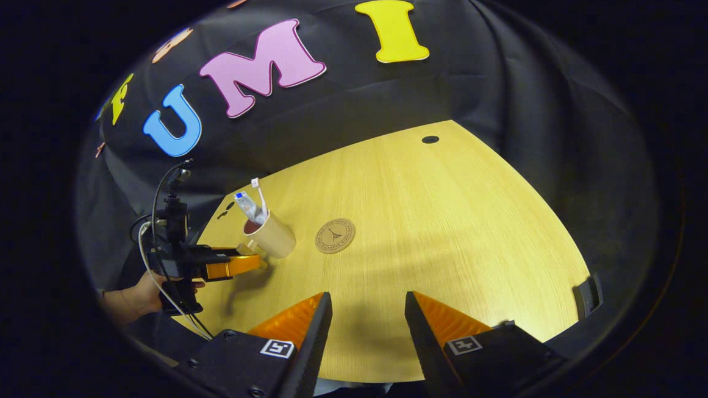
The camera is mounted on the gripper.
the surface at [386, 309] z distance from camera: 22.9 centimeters
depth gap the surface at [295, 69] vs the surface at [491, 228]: 18.1 centimeters
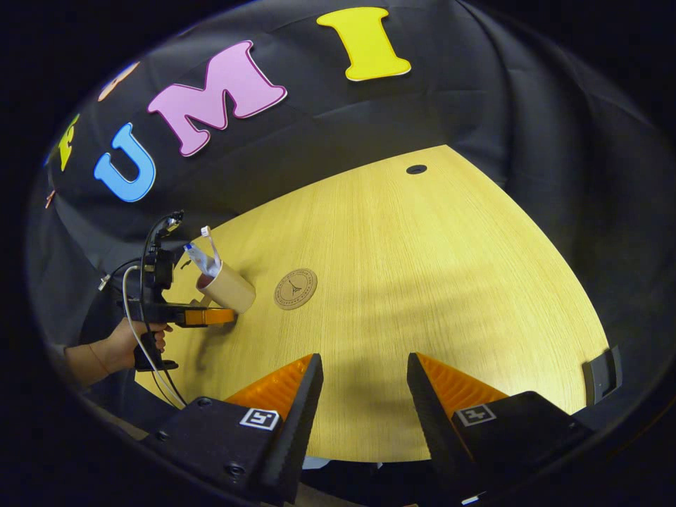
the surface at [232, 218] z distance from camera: 81.4 centimeters
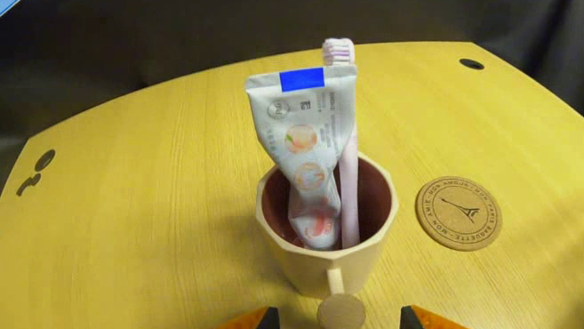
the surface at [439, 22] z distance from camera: 47.7 centimeters
